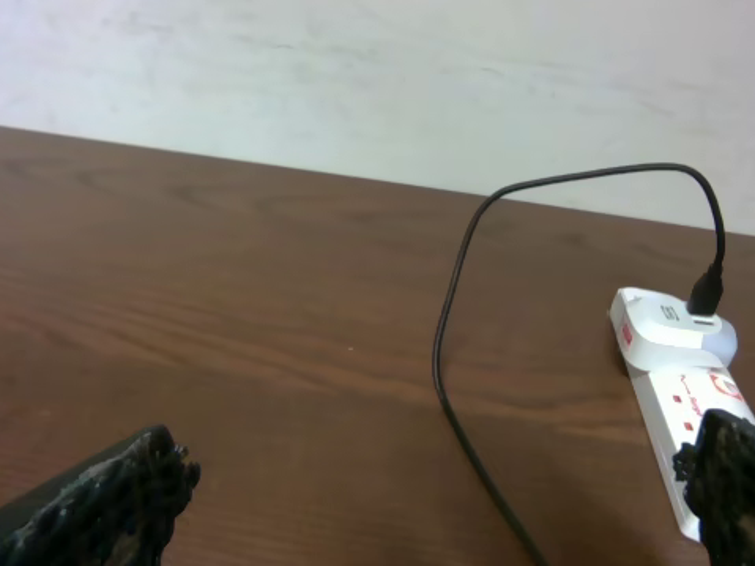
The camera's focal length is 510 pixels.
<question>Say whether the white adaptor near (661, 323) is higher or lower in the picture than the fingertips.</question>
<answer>Higher.</answer>
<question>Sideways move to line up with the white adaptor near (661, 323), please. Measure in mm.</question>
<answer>157mm to the right.</answer>
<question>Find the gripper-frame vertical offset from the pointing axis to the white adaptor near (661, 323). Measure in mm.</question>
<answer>97mm down.</answer>
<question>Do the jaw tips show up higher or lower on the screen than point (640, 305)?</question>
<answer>Lower.</answer>
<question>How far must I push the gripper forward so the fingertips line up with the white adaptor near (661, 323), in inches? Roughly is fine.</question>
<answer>Roughly 9in.</answer>
